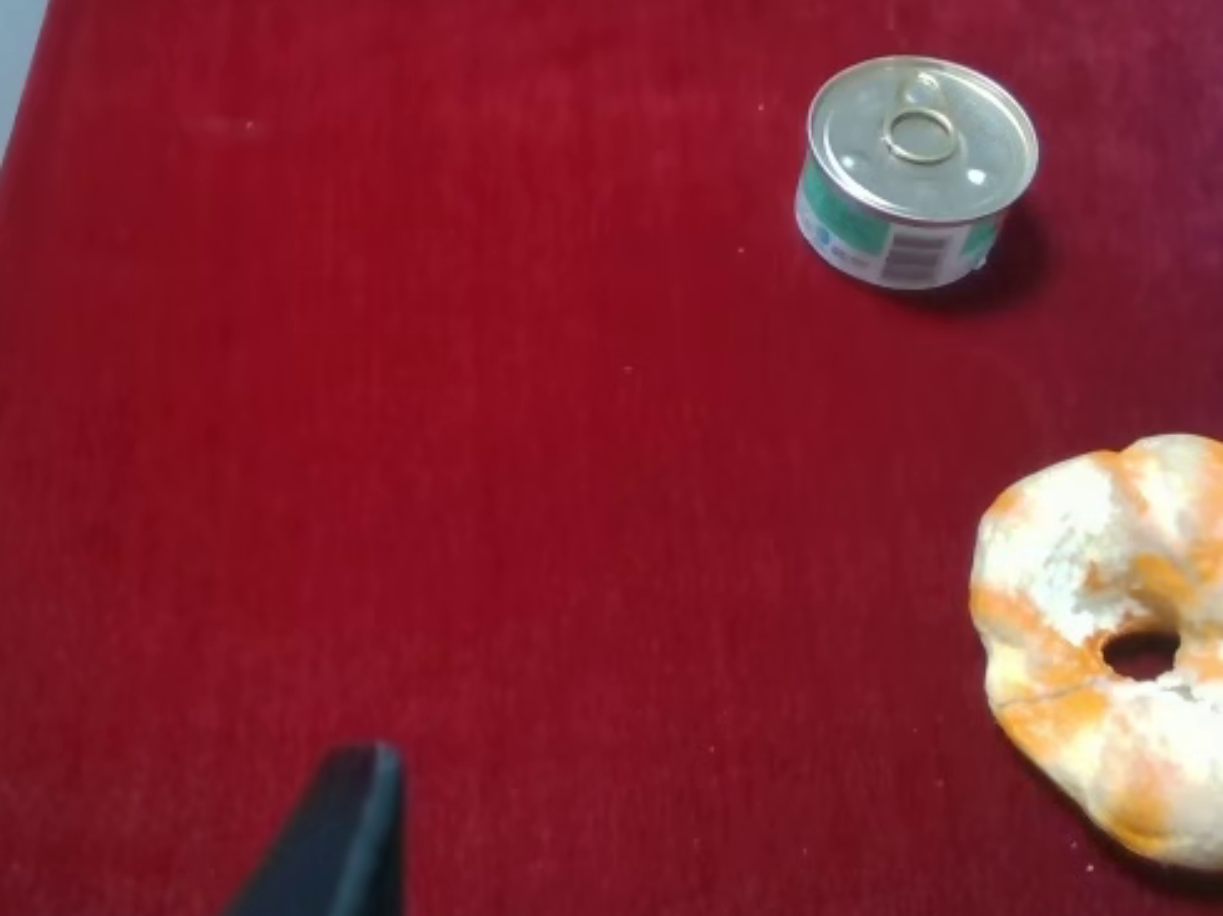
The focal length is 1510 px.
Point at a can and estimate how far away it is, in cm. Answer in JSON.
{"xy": [917, 175], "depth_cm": 43.2}
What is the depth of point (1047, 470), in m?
0.386
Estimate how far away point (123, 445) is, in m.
0.419
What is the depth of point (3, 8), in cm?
88.3
